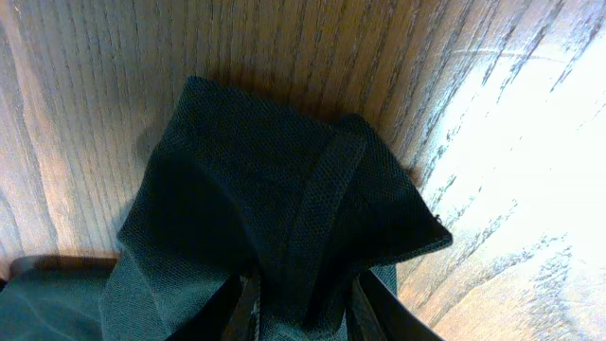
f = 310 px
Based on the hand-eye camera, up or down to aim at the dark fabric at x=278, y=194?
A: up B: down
A

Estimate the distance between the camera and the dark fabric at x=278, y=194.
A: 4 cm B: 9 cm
B

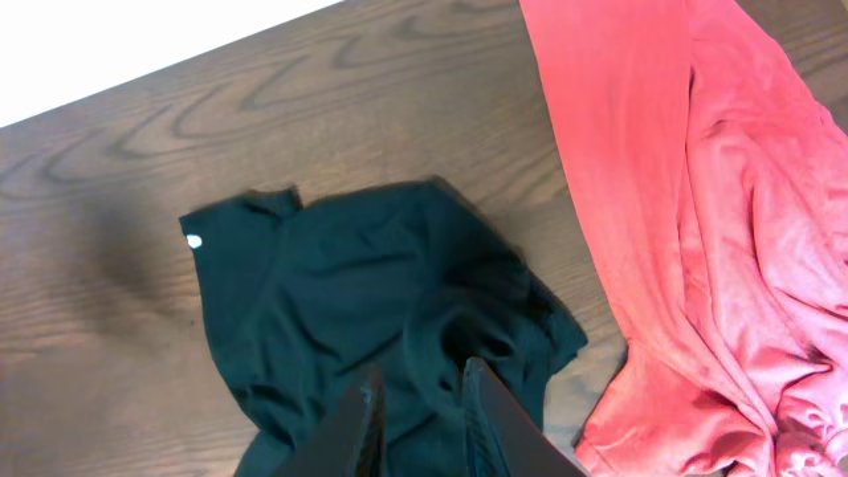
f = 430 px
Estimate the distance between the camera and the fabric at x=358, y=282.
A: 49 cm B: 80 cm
A

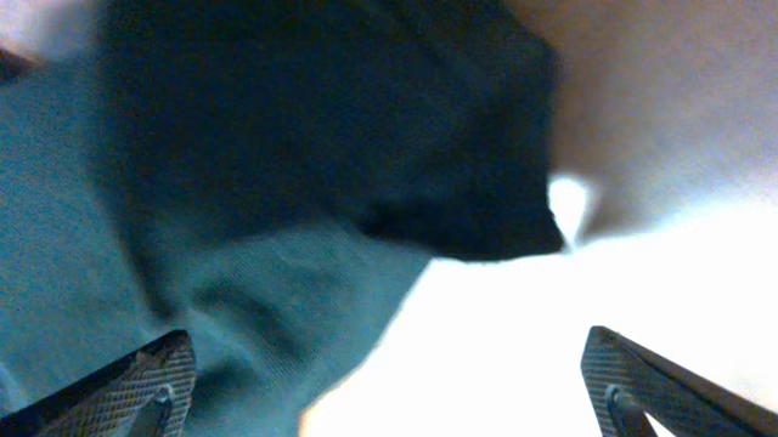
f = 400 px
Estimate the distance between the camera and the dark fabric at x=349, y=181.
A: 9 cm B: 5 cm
A

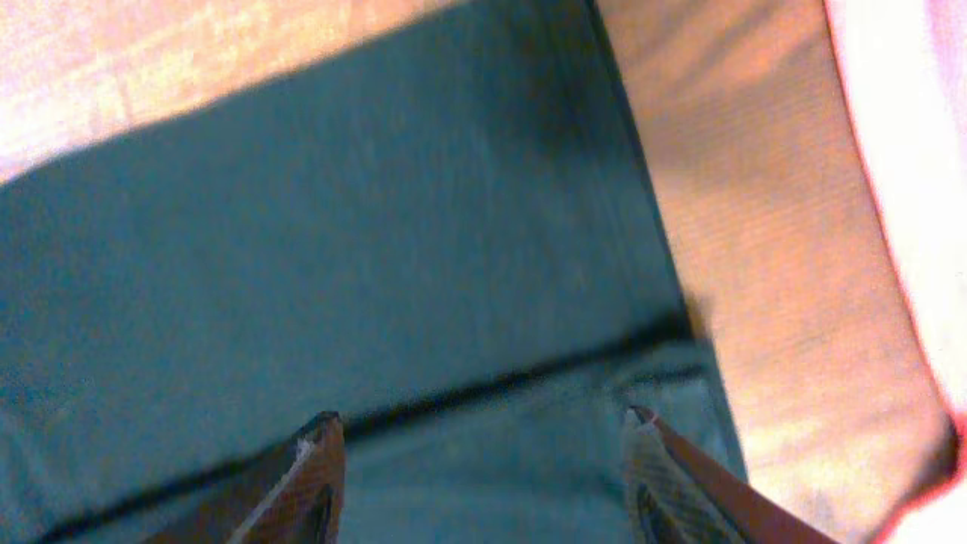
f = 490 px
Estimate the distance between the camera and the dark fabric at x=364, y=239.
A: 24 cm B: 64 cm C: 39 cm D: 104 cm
A

